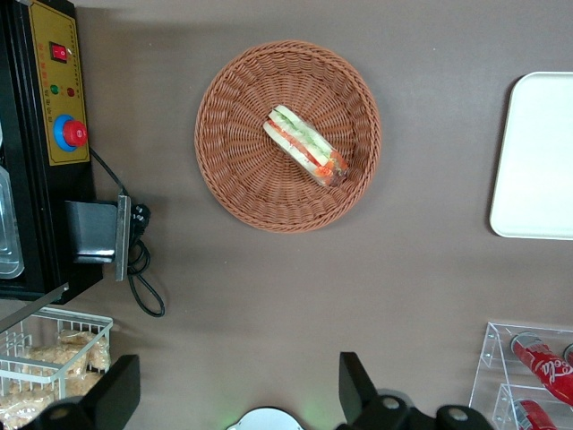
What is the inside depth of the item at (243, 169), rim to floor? Around 1.9 in
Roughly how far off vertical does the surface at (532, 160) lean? Around 90°
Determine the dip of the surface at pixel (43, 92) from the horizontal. Around 85°
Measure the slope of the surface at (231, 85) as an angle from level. Around 61°
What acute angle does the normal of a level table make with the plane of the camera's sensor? Around 76°
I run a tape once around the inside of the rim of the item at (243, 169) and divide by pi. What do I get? Around 10.8 in
